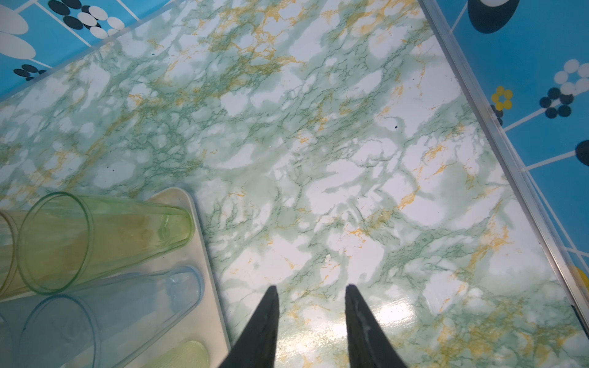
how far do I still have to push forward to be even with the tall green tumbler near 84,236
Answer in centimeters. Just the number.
7.1
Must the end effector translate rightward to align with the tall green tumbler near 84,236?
No.
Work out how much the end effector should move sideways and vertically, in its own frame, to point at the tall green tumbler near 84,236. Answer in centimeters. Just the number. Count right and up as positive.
[-18.8, -3.0]
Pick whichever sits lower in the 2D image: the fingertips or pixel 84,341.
Pixel 84,341.
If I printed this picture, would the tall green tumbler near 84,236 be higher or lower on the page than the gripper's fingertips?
Higher.
